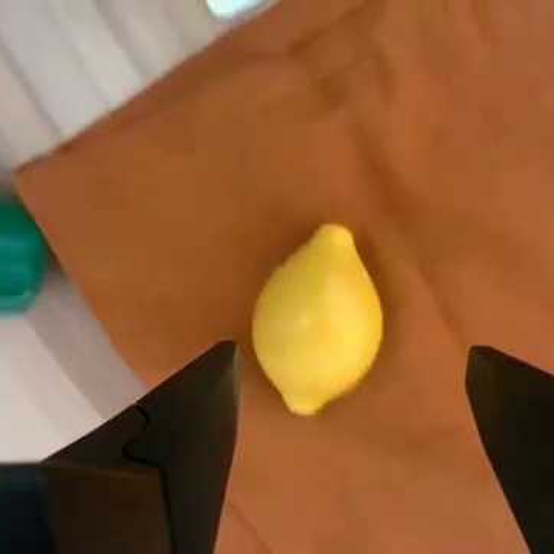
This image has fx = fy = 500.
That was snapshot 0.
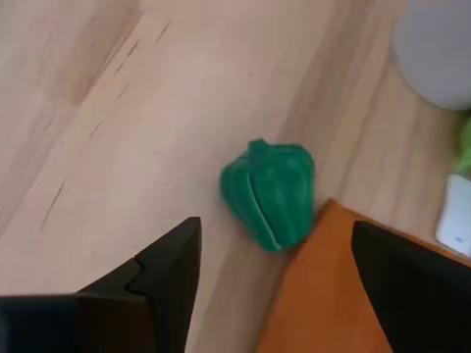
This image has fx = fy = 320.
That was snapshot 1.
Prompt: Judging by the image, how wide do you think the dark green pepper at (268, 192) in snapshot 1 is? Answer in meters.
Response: ~0.048 m

